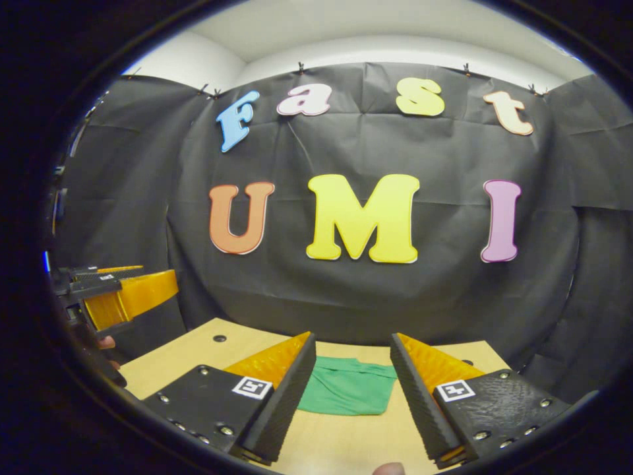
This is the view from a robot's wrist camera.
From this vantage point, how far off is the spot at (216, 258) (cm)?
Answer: 79.0
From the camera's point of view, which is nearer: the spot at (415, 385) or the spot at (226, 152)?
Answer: spot at (415, 385)
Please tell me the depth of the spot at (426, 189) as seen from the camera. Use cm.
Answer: 57.3
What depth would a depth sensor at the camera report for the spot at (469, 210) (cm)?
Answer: 51.9
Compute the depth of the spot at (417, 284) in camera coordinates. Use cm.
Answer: 57.2
